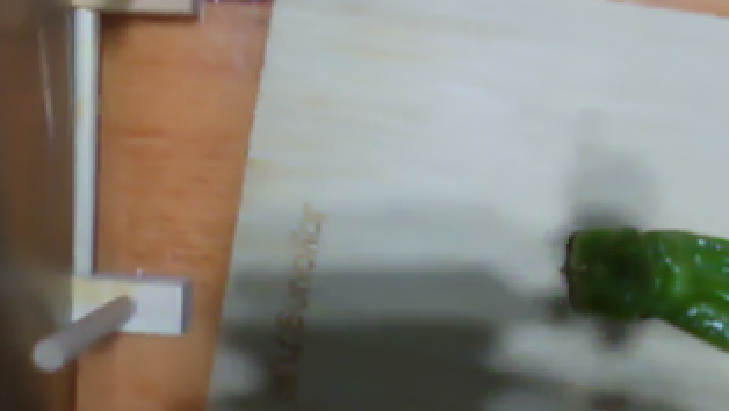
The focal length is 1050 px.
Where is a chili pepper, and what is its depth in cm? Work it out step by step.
Location: (702, 282)
Endpoints: (669, 324), (690, 233)
Size in the image = √((690 - 669)² + (324 - 233)²) = 93 px
Real size ≈ 3.1 cm
Distance from the camera = focal length · real size / size in the image = 1050 · 3.1 / 93 = 35.0 cm
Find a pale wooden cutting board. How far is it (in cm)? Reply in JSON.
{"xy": [484, 114], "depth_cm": 36.3}
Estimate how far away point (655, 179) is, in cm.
35.8
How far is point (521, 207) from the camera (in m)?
0.363
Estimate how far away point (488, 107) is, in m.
0.363
